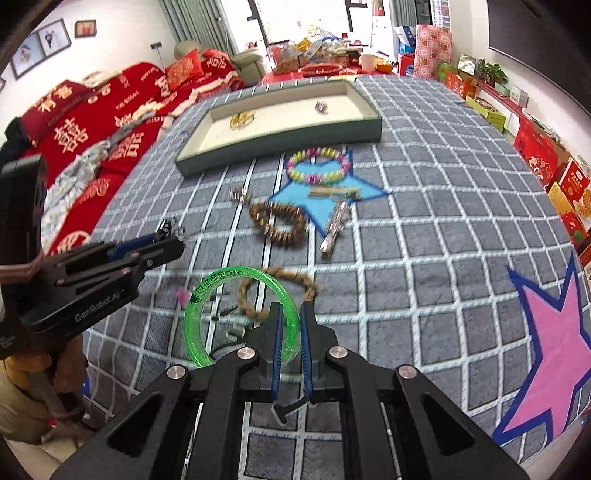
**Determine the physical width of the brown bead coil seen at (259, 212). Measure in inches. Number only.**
1.9

